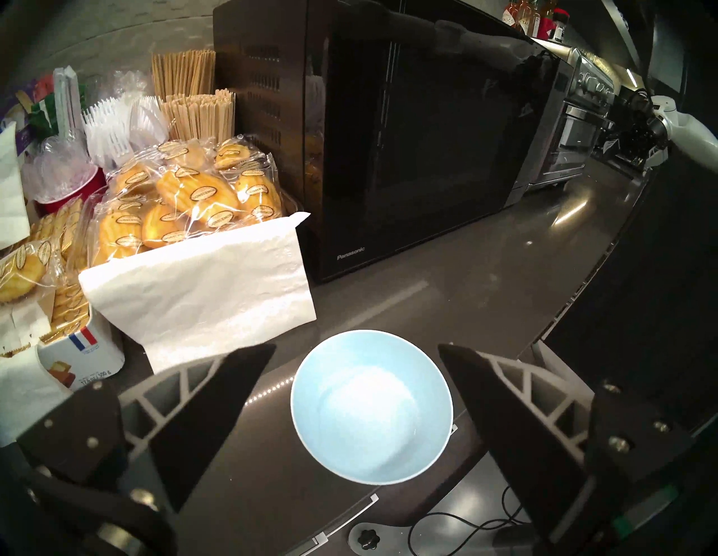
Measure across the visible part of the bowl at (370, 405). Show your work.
True size: about 12.0 cm
Opposite edges: (293, 381), (451, 434)
Size in pixels = sqrt((451 - 293)^2 + (434 - 381)^2) = 167 px
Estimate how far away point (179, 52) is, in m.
0.35
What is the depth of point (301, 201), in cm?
27.8
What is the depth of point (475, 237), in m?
0.46
